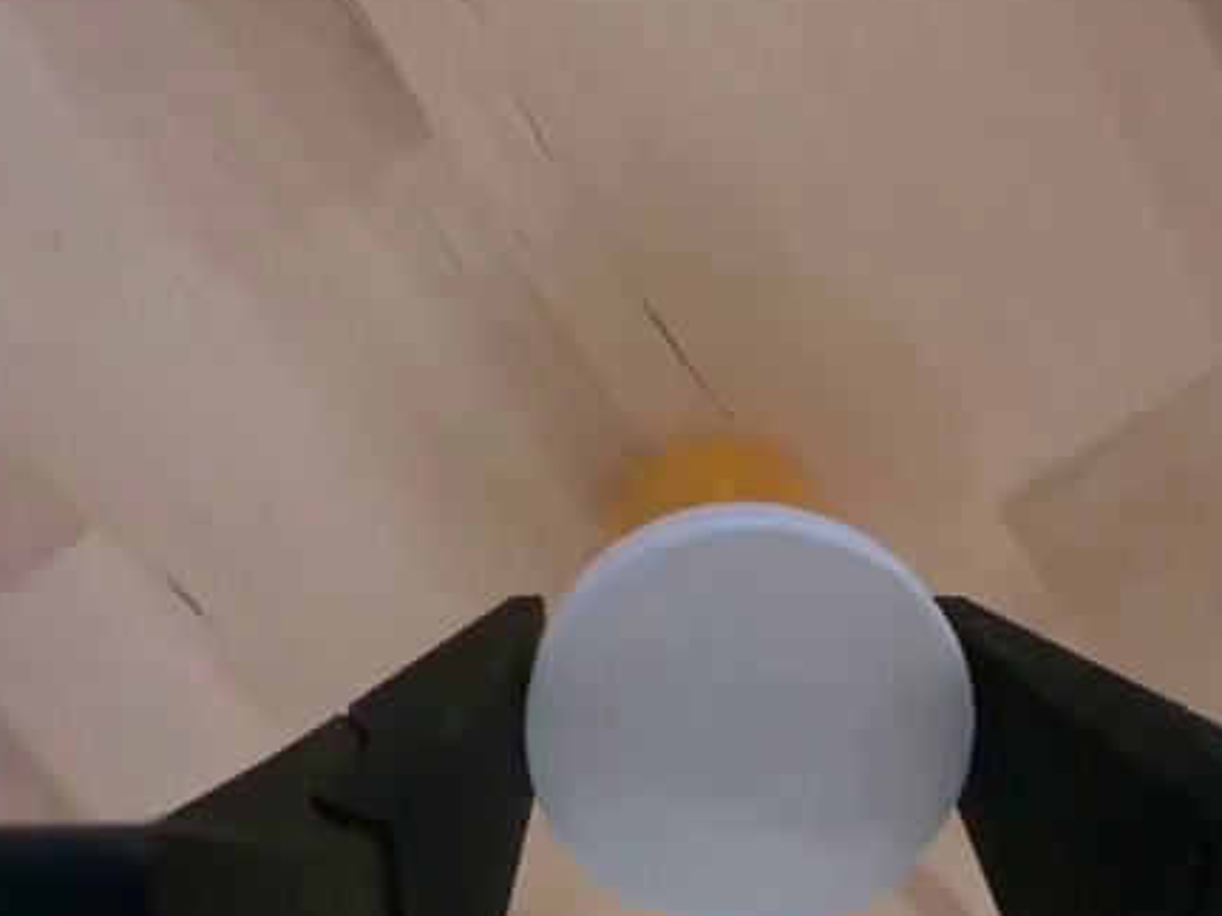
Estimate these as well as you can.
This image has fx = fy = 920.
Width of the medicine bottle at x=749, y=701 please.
It's about 4.4 cm across.

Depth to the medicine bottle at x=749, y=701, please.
Approximately 8.7 cm.

